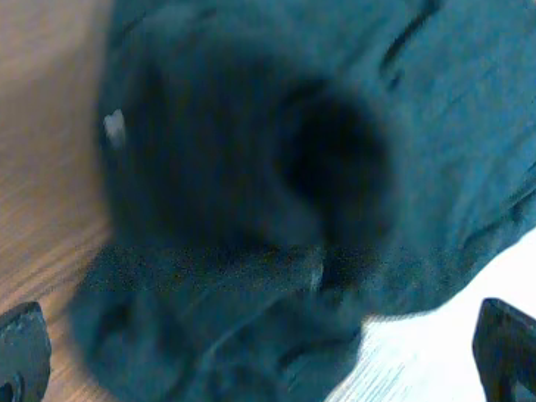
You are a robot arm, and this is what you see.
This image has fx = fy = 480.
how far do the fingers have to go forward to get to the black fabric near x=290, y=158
around 5.8 cm
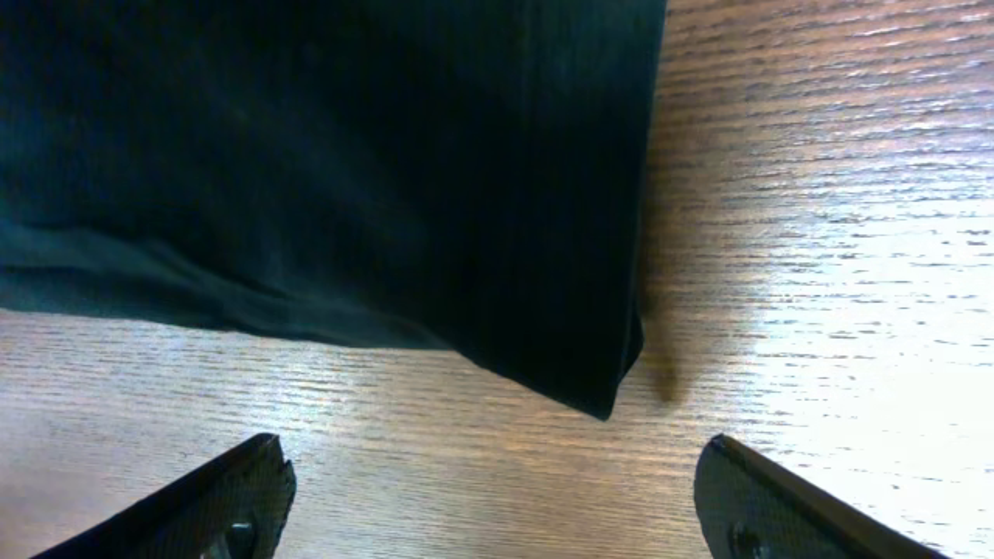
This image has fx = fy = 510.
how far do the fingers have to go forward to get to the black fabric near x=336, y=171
around 2.6 cm
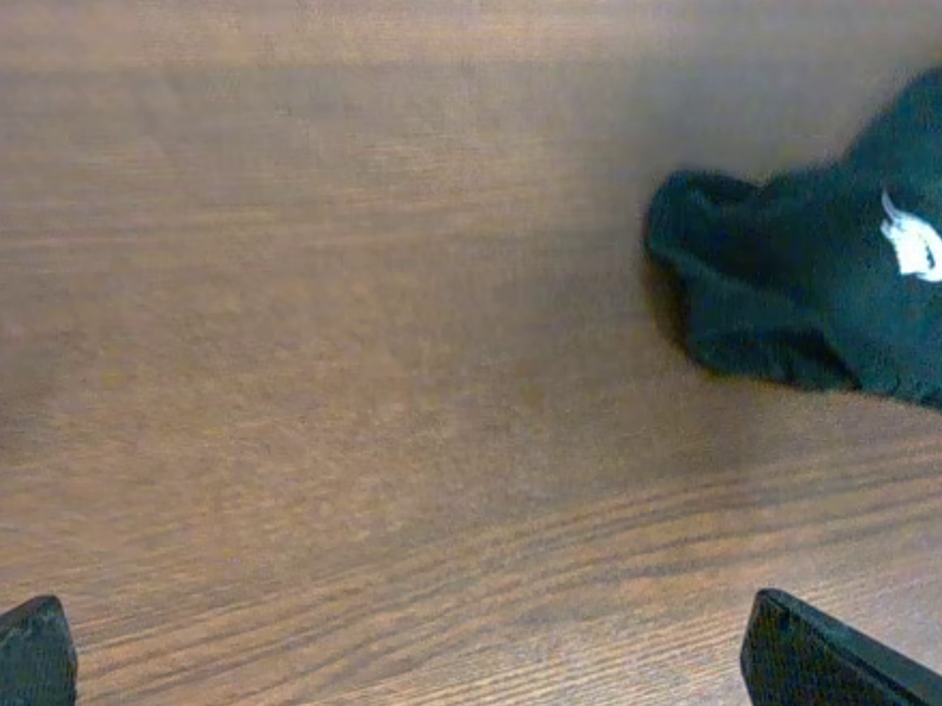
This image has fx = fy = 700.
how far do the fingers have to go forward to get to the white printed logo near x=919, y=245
around 25.8 cm
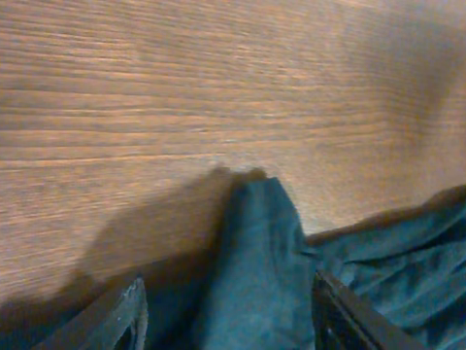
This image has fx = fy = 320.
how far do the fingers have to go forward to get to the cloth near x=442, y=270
around 13.8 cm
